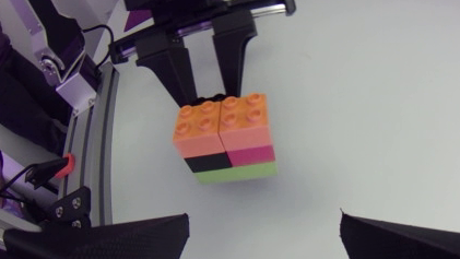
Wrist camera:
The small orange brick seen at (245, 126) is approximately thirty millimetres in width.
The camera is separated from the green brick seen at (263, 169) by one hundred seventy-nine millimetres.
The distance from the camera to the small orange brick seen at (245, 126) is one hundred fifty millimetres.
